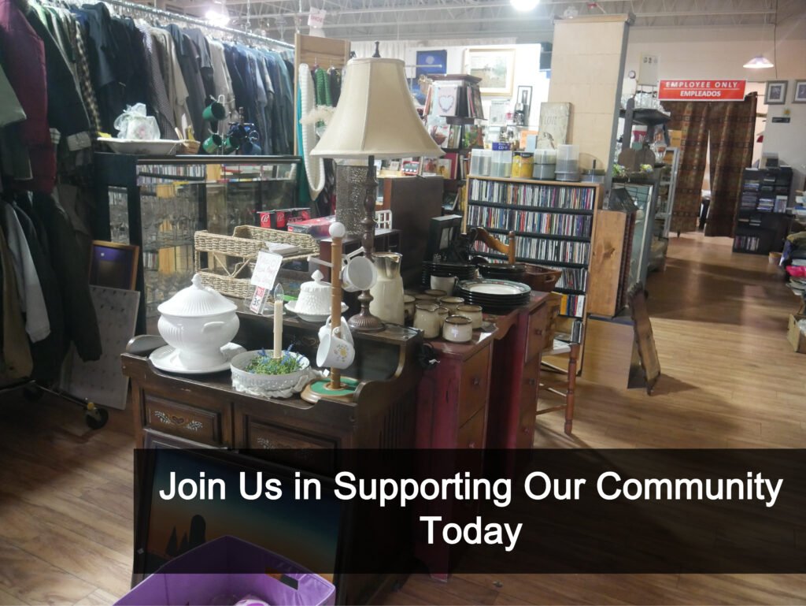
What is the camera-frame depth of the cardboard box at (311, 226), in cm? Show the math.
Edge pixels: (287, 227), (335, 221)
True size across the line of sight ≈ 20.1 cm
Apparent size = √((335 - 287)² + (227 - 221)²) = 48 px
Focal length ≈ 660 px
Distance from the camera = focal length · true size / apparent size = 660 · 20.1 / 48 = 276.4 cm
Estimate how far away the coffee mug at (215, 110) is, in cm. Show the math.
Edge pixels: (202, 112), (225, 112)
True size across the line of sight ≈ 14.8 cm
Apparent size = 225 - 202 = 23 px
Distance from the camera = focal length · true size / apparent size = 660 · 14.8 / 23 = 424.7 cm
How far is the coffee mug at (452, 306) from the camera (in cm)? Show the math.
Edge pixels: (438, 304), (464, 304)
True size across the line of sight ≈ 9.5 cm
Apparent size = 464 - 438 = 26 px
Distance from the camera = focal length · true size / apparent size = 660 · 9.5 / 26 = 241.2 cm
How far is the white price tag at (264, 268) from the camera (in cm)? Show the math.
Edge pixels: (271, 252), (261, 287)
True size across the line of sight ≈ 12.2 cm
Apparent size = √((271 - 261)² + (287 - 252)²) = 36 px
Distance from the camera = focal length · true size / apparent size = 660 · 12.2 / 36 = 223.7 cm
